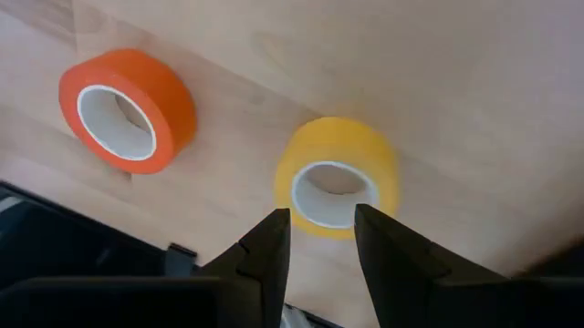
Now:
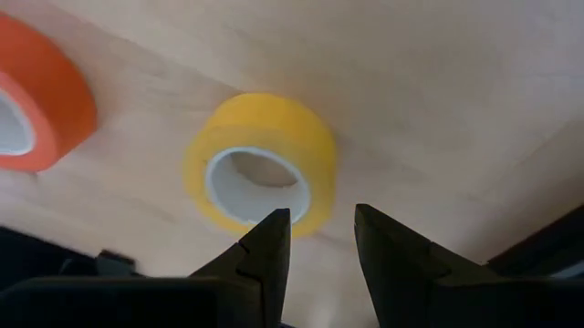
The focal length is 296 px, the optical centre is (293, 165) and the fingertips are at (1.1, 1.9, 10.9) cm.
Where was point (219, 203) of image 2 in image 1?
[300, 209]
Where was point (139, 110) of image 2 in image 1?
[235, 129]
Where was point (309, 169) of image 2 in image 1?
[378, 179]
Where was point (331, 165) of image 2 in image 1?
[395, 176]
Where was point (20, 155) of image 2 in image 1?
[139, 160]
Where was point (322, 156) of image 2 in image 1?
[388, 168]
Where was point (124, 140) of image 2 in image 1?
[219, 154]
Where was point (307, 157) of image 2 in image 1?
[376, 169]
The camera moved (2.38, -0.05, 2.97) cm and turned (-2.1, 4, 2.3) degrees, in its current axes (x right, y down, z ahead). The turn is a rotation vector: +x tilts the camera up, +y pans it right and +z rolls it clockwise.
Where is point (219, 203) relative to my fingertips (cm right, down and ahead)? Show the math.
In image 1: (300, 209)
Lens distortion: small
With the camera's turn undone = (300, 209) rotated by (2.1, -4, -2.3) degrees = (281, 198)
Shift in x = 281 − 219 = 62 px
Pixels from centre = 281 − 293 = -12 px
Depth = (focal length × move right − pixels from centre × move ahead) ÷ shift = (296 × 2.38 − (-12) × 2.97) ÷ 62 = (704.48 − (-35.64)) ÷ 62 = 740.12 ÷ 62 = 11.9 cm
Right of the camera = (x − centre x) × depth ÷ focal length = (219 − 293) × 11.9 ÷ 296 = -3.0 cm
Down from the camera = (y − centre y) × depth ÷ focal length = (203 − 165) × 11.9 ÷ 296 = 1.5 cm
From the fingertips = (right, down, depth) − fingertips = (-3.0, 1.5, 11.9) − (1.1, 1.9, 10.9) = (-4.1, -0.4, 1.0) cm
Is that point where the fingertips would close? maybe
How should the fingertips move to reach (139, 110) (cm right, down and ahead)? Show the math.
In image 1: (235, 129)
Lens distortion: small
With the camera's turn undone = (235, 129) rotated by (2.1, -4, -2.3) degrees = (211, 120)
Shift in x = 211 − 139 = 72 px
Pixels from centre = 211 − 293 = -82 px
Depth = (focal length × move right − pixels from centre × move ahead) ÷ shift = (296 × 2.38 − (-82) × 2.97) ÷ 72 = (704.48 − (-243.54)) ÷ 72 = 948.02 ÷ 72 = 13.2 cm
Right of the camera = (x − centre x) × depth ÷ focal length = (139 − 293) × 13.2 ÷ 296 = -6.9 cm
Down from the camera = (y − centre y) × depth ÷ focal length = (110 − 165) × 13.2 ÷ 296 = -2.5 cm
From the fingertips = (right, down, depth) − fingertips = (-6.9, -2.5, 13.2) − (1.1, 1.9, 10.9) = (-8.0, -4.4, 2.3) cm
Is that point where the fingertips would close? no
